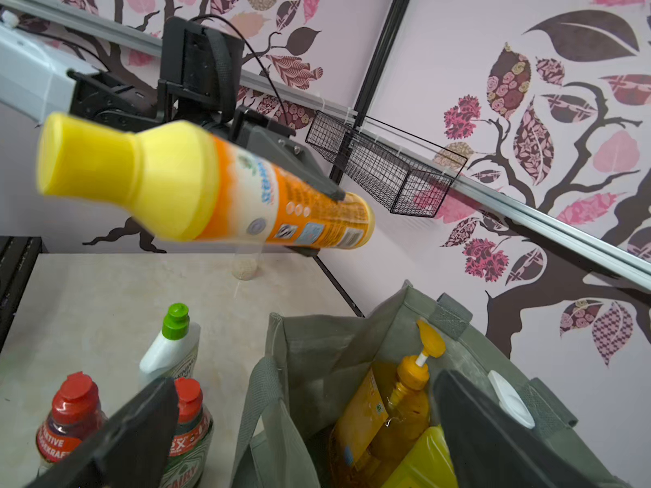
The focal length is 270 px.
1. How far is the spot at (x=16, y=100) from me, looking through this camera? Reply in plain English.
The spot at (x=16, y=100) has a depth from the camera of 205 mm.
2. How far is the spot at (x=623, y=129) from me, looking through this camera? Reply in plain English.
The spot at (x=623, y=129) has a depth from the camera of 430 mm.
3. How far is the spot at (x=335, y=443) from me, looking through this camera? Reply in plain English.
The spot at (x=335, y=443) has a depth from the camera of 439 mm.
